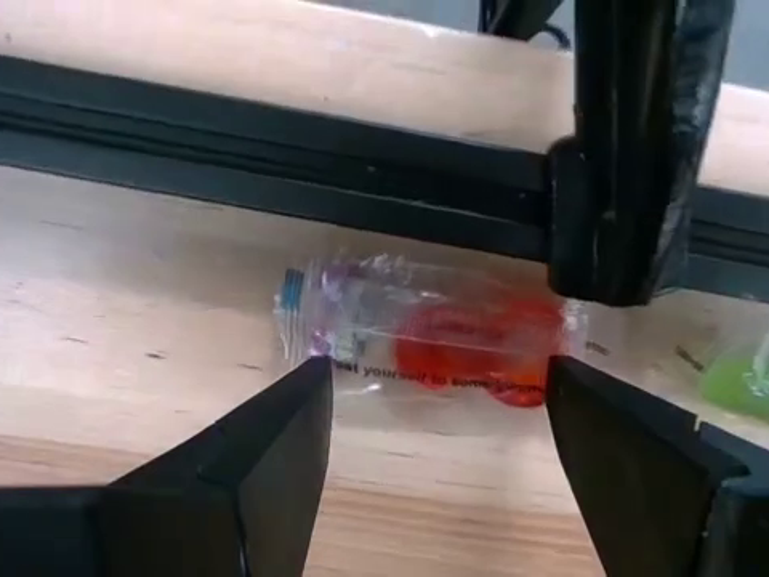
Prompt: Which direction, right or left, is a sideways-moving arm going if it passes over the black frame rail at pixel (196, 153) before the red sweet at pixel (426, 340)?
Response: right

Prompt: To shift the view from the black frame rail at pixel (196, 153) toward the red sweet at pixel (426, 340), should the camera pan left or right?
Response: right

